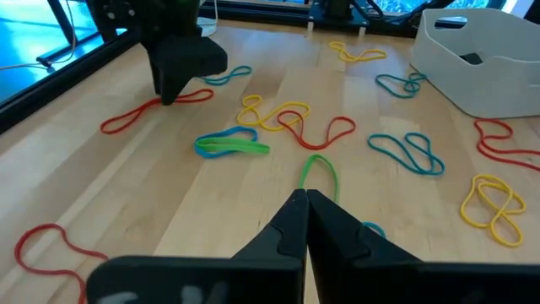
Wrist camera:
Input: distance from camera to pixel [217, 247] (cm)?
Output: 21.4 cm.
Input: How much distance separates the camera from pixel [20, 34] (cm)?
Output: 281.8 cm.
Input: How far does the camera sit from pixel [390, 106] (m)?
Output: 0.371 m.
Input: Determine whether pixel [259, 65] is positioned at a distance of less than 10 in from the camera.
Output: Nope.
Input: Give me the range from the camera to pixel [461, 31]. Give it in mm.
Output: 449 mm.
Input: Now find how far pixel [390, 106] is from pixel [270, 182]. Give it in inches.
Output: 8.5 in.
